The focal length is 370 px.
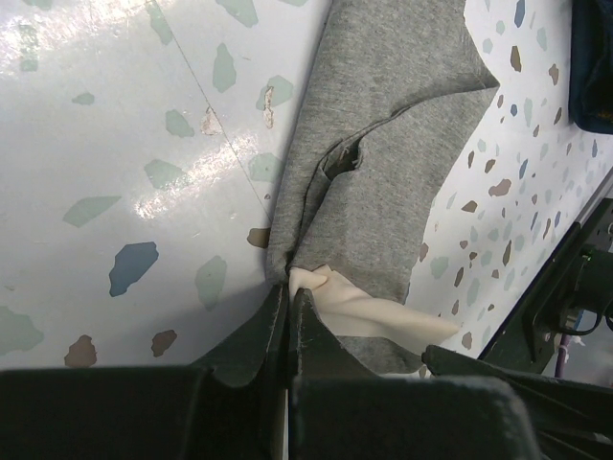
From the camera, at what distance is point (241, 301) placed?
0.477ft

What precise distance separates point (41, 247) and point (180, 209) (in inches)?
1.54

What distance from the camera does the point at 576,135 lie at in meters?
0.326

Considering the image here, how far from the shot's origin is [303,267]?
148 millimetres

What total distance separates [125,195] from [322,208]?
0.224ft

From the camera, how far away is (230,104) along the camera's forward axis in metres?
0.125

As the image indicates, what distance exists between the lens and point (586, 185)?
373 millimetres

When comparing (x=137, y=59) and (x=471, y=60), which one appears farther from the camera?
(x=471, y=60)

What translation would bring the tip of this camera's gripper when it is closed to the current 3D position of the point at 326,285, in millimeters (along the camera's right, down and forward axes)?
(14, -3, 4)

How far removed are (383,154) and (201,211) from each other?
8.1cm

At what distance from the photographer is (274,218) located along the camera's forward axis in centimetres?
14.3

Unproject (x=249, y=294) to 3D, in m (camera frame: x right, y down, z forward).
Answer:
(-0.025, 0.024, 0.147)

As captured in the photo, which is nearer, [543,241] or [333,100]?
[333,100]

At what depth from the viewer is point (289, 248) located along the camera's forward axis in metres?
0.146

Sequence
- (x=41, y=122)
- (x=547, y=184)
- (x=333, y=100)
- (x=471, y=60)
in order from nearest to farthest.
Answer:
(x=41, y=122) → (x=333, y=100) → (x=471, y=60) → (x=547, y=184)

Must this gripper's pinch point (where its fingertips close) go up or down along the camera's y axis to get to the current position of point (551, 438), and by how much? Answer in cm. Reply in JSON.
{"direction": "down", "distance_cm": 3.8}

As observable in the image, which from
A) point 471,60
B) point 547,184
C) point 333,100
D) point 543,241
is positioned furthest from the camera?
point 543,241

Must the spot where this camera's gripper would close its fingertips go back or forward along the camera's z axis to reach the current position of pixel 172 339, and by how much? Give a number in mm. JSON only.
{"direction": "back", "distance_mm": 18}

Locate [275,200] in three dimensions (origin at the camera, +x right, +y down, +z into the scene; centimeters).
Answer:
(-1.4, -1.2, 14.4)

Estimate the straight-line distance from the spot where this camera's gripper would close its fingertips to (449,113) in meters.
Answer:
0.113

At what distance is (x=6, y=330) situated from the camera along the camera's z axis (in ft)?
0.327

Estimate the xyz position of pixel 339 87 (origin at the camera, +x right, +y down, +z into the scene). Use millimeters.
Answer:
(10, -55, 142)

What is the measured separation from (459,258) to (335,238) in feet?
0.422

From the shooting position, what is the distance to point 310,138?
0.142 metres

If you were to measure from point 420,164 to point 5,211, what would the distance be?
15.6 centimetres

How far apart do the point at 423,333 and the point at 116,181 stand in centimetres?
12.9
